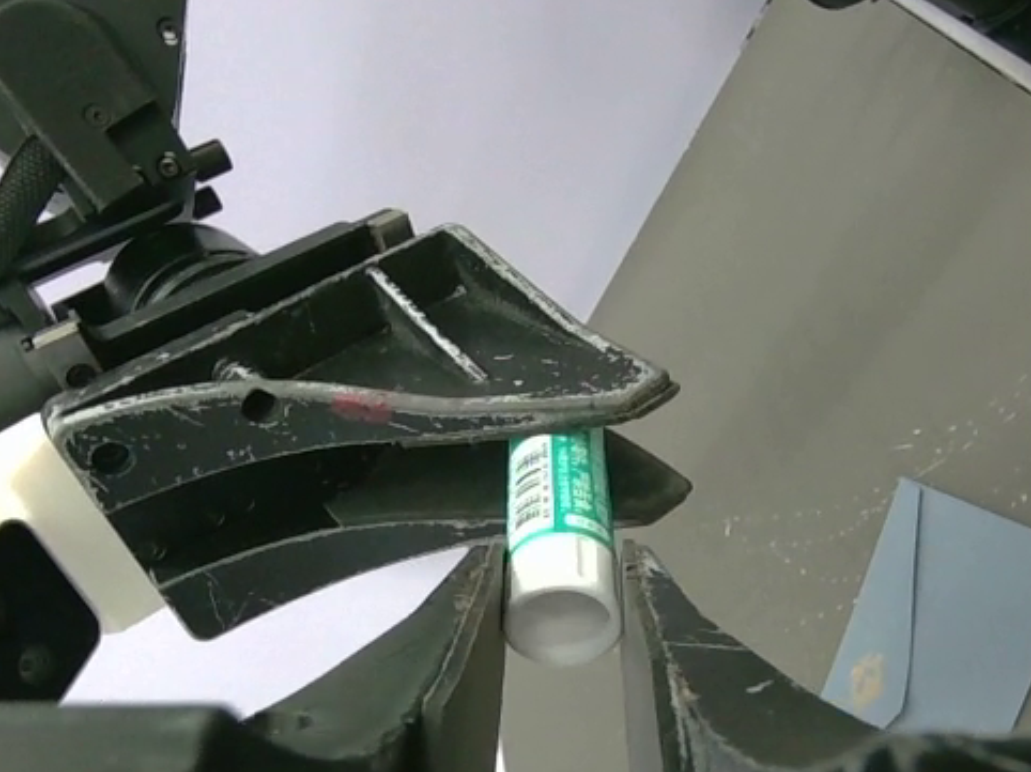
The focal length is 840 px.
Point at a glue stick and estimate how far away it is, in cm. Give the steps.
Pixel: (561, 621)
Edges: (509, 554), (614, 545)
Apparent size = sqrt((614 - 509)^2 + (554 - 545)^2) = 105 px
True size ≈ 1.7 cm
Distance = focal length * true size / apparent size = 840 * 1.7 / 105 = 13.6 cm
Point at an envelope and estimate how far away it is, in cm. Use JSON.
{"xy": [965, 589], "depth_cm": 41.2}
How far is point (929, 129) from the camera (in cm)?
49.0
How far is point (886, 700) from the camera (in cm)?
44.2
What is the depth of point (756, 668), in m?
0.09
